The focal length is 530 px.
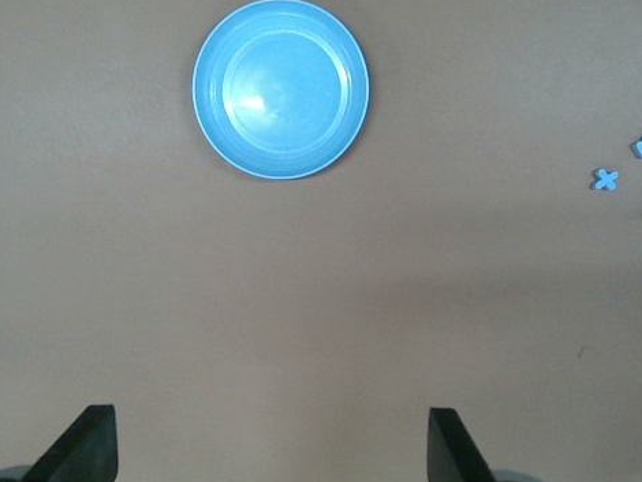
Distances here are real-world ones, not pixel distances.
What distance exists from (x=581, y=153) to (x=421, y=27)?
0.794ft

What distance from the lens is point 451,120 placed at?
0.627m

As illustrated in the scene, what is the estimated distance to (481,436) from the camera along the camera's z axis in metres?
0.689

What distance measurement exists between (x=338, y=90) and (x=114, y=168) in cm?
28.2

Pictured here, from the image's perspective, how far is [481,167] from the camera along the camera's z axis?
63.7 centimetres

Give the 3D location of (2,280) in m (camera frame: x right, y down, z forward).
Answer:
(-0.398, 0.049, 0.644)

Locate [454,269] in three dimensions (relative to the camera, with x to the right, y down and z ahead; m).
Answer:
(0.163, 0.035, 0.655)

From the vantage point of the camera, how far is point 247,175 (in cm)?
63.2

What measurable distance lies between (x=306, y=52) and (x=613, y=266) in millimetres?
455

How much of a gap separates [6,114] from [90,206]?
0.480 feet

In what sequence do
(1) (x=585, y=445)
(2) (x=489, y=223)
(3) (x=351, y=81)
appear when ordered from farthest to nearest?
(1) (x=585, y=445)
(2) (x=489, y=223)
(3) (x=351, y=81)

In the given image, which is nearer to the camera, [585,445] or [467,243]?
[467,243]

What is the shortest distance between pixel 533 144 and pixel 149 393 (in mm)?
567

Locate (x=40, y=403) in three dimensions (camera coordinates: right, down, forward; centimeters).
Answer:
(-36.3, 21.0, 67.0)

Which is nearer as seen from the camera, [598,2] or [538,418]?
[598,2]

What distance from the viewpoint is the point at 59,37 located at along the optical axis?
0.601 m

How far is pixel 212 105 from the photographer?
0.606m

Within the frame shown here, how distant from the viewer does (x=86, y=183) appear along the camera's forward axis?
2.062ft

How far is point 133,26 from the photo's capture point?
1.974ft

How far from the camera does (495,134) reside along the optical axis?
0.631 m

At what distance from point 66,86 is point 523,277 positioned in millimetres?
597

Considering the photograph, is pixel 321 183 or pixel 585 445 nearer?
pixel 321 183

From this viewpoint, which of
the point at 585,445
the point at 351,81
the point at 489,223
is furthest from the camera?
the point at 585,445
